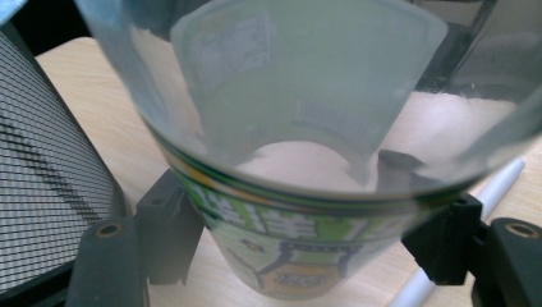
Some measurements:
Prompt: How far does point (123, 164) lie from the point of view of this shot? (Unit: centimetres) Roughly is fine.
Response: Around 29 centimetres

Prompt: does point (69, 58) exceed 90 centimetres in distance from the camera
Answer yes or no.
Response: No

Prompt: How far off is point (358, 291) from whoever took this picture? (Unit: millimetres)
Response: Around 179 millimetres

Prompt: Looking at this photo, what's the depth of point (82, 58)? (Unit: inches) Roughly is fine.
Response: Around 19 inches

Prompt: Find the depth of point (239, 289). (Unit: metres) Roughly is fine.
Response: Around 0.19 metres

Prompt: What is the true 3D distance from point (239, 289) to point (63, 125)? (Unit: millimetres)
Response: Around 162 millimetres

